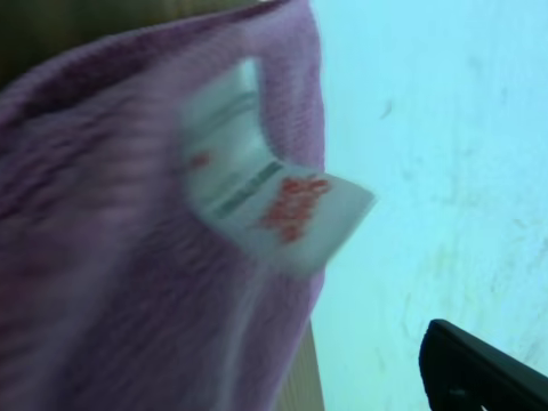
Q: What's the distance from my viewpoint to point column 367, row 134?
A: In this image, the depth of point column 367, row 134 is roughly 0.21 m.
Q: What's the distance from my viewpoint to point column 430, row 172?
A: In this image, the depth of point column 430, row 172 is roughly 0.22 m.
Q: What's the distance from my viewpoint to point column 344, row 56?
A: In this image, the depth of point column 344, row 56 is roughly 0.19 m.
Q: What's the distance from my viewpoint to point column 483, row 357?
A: In this image, the depth of point column 483, row 357 is roughly 0.07 m.
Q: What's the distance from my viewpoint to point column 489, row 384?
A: In this image, the depth of point column 489, row 384 is roughly 0.07 m.
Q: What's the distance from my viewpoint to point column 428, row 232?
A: In this image, the depth of point column 428, row 232 is roughly 0.25 m.
